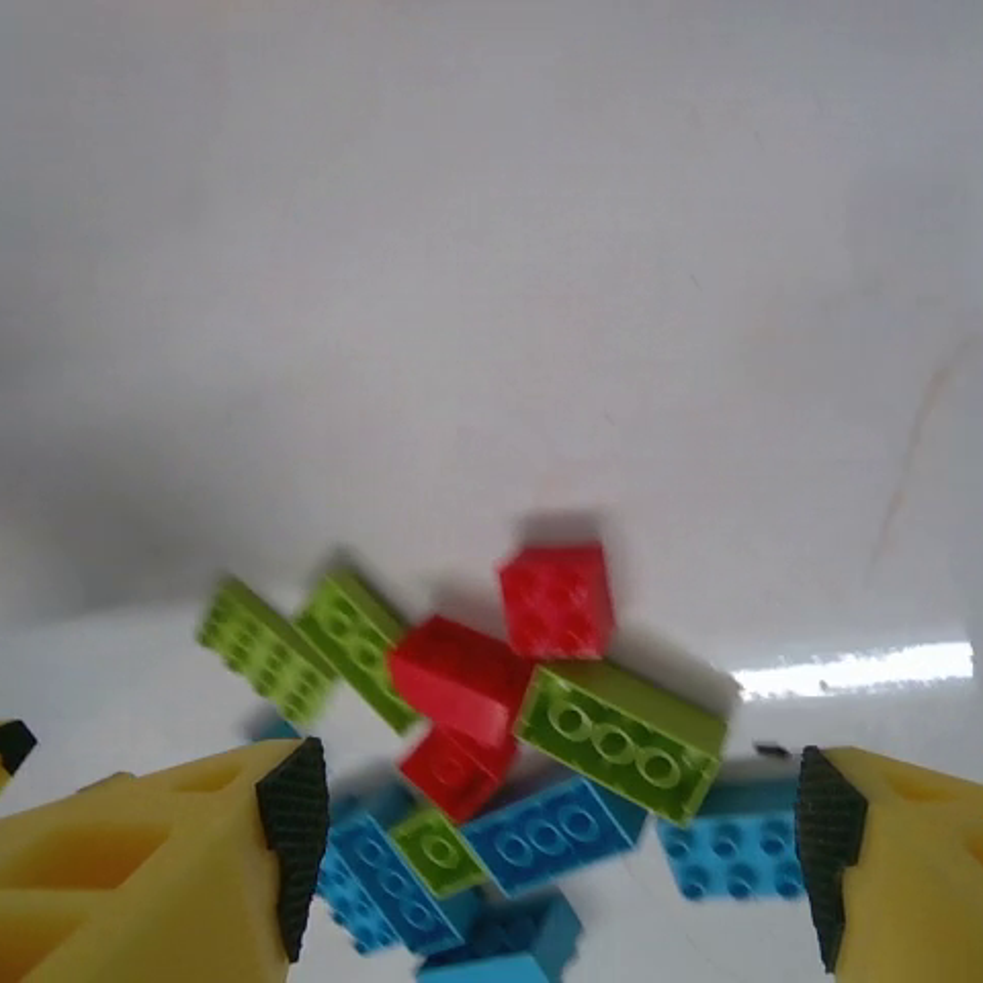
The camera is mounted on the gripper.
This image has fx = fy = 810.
If the lime green brick at (429, 840) were moved slightly rightward in the frame, would it get farther from the blue brick at (734, 850) in the image? no
Reading the picture like a line of English text, which of the lime green lego at (592, 715) or the lime green brick at (429, 840) would you reach last? the lime green lego
